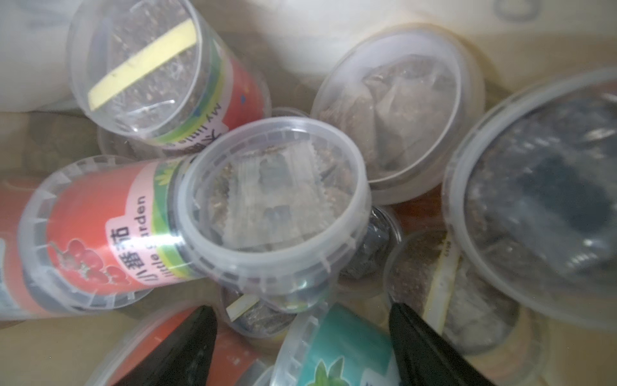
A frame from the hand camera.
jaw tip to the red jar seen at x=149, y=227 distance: 2.8 in.
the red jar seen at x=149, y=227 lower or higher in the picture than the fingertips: Higher.
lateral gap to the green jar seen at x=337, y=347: 0.6 in right.
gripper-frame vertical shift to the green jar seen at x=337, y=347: 0.5 in down.
